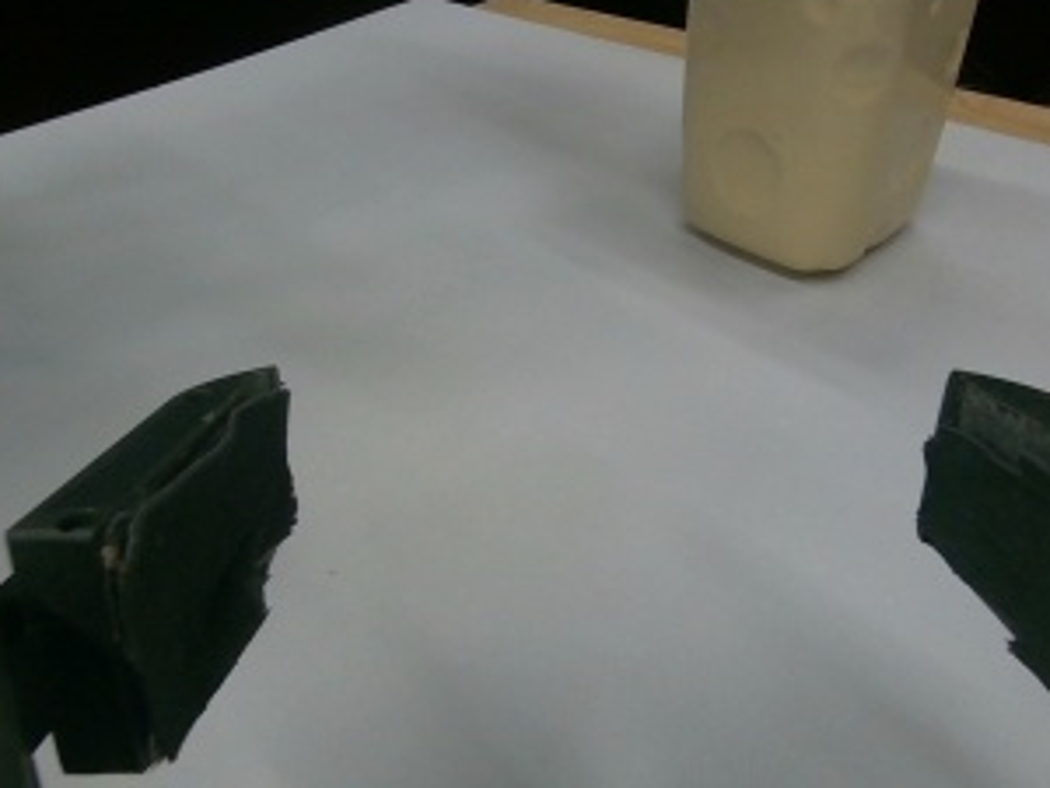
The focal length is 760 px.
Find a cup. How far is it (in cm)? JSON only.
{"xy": [831, 26], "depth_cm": 23.9}
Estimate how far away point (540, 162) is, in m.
0.401
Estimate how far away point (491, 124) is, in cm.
44.3
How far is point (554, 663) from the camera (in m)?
0.190
